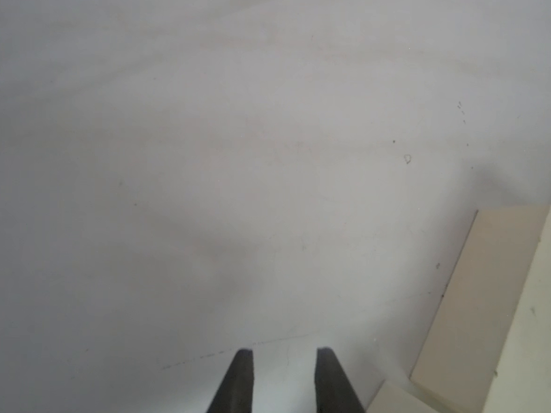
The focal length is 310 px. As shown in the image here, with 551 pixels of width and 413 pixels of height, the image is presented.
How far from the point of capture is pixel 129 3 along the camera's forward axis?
0.121 metres

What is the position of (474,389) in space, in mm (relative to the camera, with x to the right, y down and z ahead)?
(75, 65, 119)

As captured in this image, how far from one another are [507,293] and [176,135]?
5.76 inches

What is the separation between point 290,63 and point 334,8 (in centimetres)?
3.9

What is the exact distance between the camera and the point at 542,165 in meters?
0.187

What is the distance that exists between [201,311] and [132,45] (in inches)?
3.86

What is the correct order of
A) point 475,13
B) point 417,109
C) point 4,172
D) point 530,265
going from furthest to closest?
1. point 475,13
2. point 417,109
3. point 530,265
4. point 4,172

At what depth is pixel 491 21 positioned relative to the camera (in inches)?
7.25

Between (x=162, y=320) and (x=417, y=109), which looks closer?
(x=162, y=320)

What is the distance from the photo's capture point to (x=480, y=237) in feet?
0.508

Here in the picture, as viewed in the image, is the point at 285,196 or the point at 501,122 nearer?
the point at 285,196

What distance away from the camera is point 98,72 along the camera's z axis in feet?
0.379

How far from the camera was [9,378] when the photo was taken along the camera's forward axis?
10.2cm

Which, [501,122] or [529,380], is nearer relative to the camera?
[529,380]

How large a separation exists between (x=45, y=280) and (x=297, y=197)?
0.304ft

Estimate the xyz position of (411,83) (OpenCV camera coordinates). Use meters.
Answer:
(0.072, -0.061, 0.160)

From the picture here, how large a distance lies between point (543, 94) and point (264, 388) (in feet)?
0.764

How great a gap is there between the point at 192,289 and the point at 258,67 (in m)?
0.090

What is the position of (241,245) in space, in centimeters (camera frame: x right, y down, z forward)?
(-1.3, 1.4, 12.6)

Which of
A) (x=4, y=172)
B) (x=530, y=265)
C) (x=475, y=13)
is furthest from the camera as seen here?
(x=475, y=13)

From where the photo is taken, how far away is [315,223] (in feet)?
0.449

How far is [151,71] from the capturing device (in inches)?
4.77

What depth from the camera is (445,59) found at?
0.169 m
